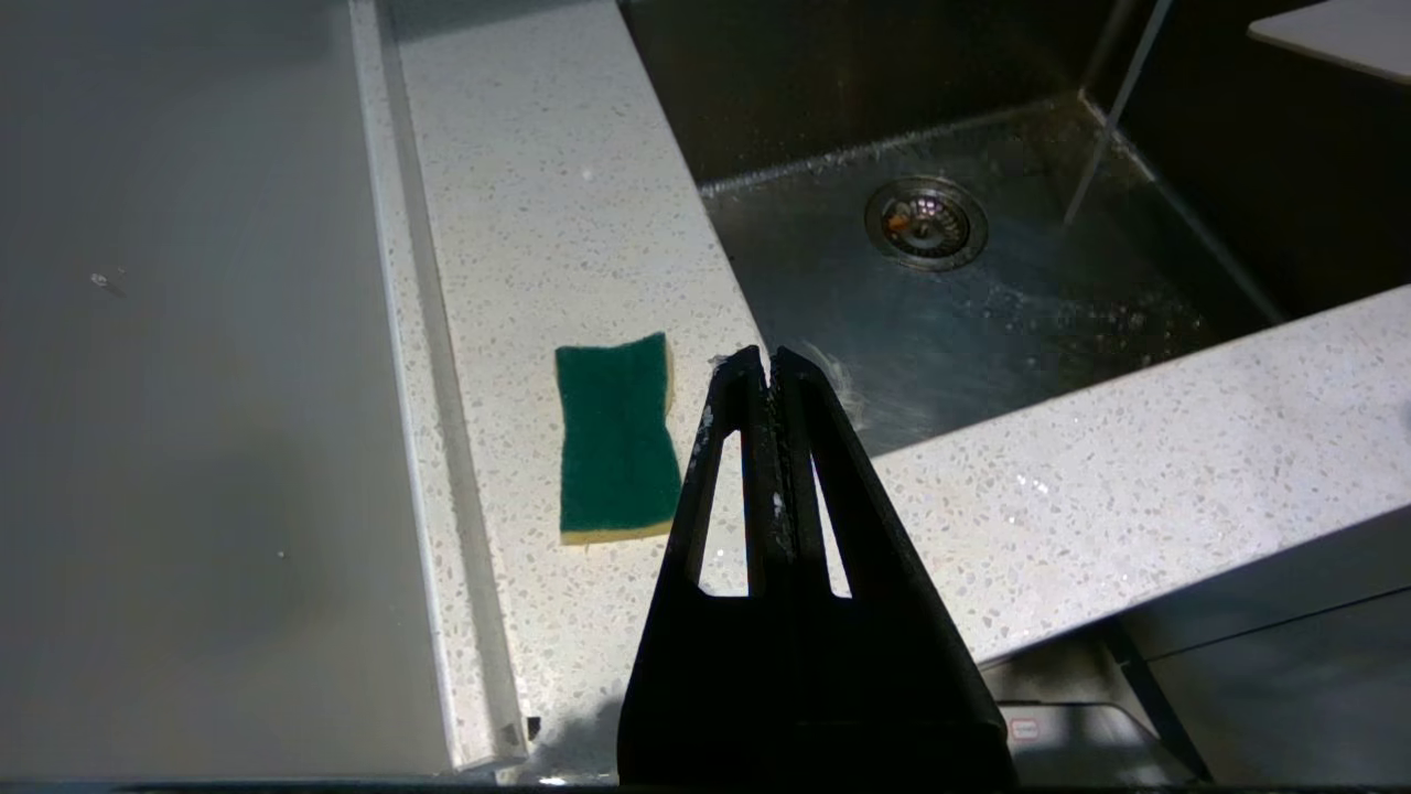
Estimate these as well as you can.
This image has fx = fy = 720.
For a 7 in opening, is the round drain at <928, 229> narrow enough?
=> yes
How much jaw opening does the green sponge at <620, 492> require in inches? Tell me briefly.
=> Just about 2.0 in.
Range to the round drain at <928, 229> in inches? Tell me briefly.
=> Around 27.6 in.
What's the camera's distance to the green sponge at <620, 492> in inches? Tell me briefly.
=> Roughly 12.8 in.
